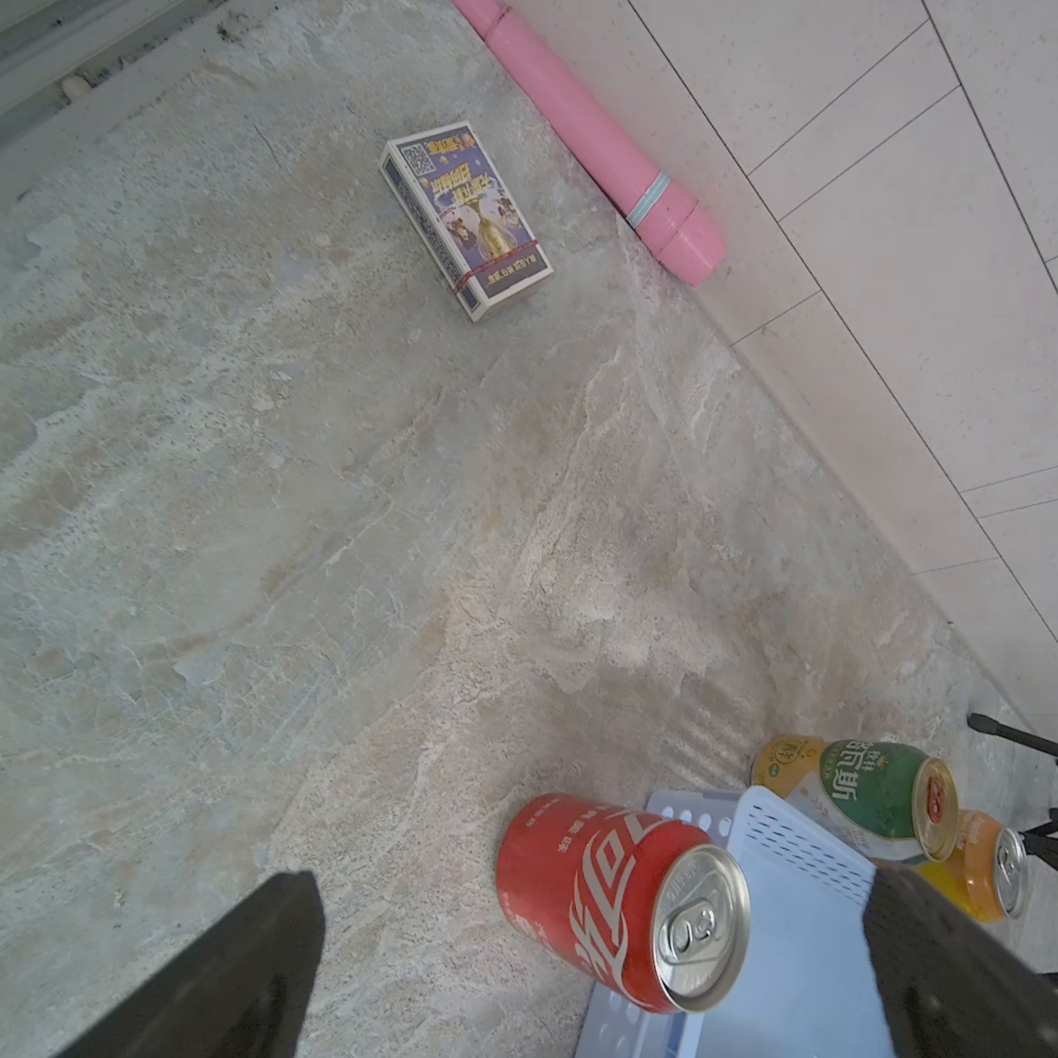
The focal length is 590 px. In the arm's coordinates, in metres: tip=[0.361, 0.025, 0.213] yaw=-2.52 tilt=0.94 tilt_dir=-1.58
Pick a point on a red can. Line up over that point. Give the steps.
Red can: at (624, 890)
Going straight down, the gripper lands at: (300, 782)
Error right in the picture ≈ 0.091 m
Error up in the picture ≈ -0.034 m
Picture right, in the arm's axes = (cos(yaw), sin(yaw)) = (cos(-2.52), sin(-2.52)) = (-0.813, -0.582)
Picture up, in the arm's axes = (-sin(yaw), cos(yaw)) = (0.582, -0.813)
Move = error right × picture right + error up × picture up = 0.091 × (-0.813, -0.582) + (-0.034) × (0.582, -0.813) = (-0.094, -0.025) m
Goal = tip + move = (0.361, 0.025) + (-0.094, -0.025) = (0.267, 0.000) m
Length of the move = √((-0.094)² + (-0.025)²) = 0.097 m
Lined up before the move (within 0.02 m)? 0.097 ≥ 0.02, so no
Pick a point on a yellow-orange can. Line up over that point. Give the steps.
Yellow-orange can: at (983, 872)
Going straight down, the gripper lands at: (300, 782)
Error right in the picture ≈ 0.378 m
Error up in the picture ≈ -0.068 m
Picture right, in the arm's axes = (cos(yaw), sin(yaw)) = (cos(-2.52), sin(-2.52)) = (-0.813, -0.582)
Picture up, in the arm's axes = (-sin(yaw), cos(yaw)) = (0.582, -0.813)
Move = error right × picture right + error up × picture up = 0.378 × (-0.813, -0.582) + (-0.068) × (0.582, -0.813) = (-0.347, -0.165) m
Goal = tip + move = (0.361, 0.025) + (-0.347, -0.165) = (0.014, -0.140) m
Length of the move = √((-0.347)² + (-0.165)²) = 0.384 m
Lined up before the move (within 0.02 m)? 0.384 ≥ 0.02, so no
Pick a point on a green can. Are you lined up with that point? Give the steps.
Green can: at (877, 791)
Going straight down, the gripper lands at: (300, 782)
Error right in the picture ≈ 0.282 m
Error up in the picture ≈ -0.016 m
Picture right, in the arm's axes = (cos(yaw), sin(yaw)) = (cos(-2.52), sin(-2.52)) = (-0.813, -0.582)
Picture up, in the arm's axes = (-sin(yaw), cos(yaw)) = (0.582, -0.813)
Move = error right × picture right + error up × picture up = 0.282 × (-0.813, -0.582) + (-0.016) × (0.582, -0.813) = (-0.239, -0.151) m
Goal = tip + move = (0.361, 0.025) + (-0.239, -0.151) = (0.122, -0.126) m
Length of the move = √((-0.239)² + (-0.151)²) = 0.283 m
Lined up (within 0.02 m)? 0.283 ≥ 0.02, so no
